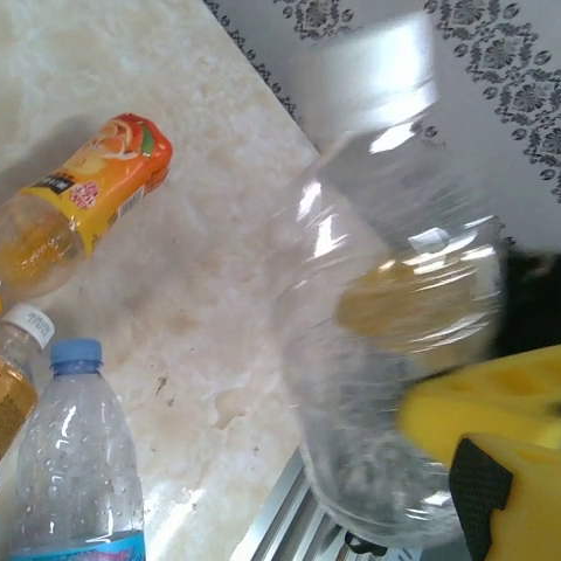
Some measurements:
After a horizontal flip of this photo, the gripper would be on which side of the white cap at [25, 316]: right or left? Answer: left
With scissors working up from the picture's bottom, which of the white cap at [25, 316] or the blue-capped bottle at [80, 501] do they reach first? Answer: the blue-capped bottle
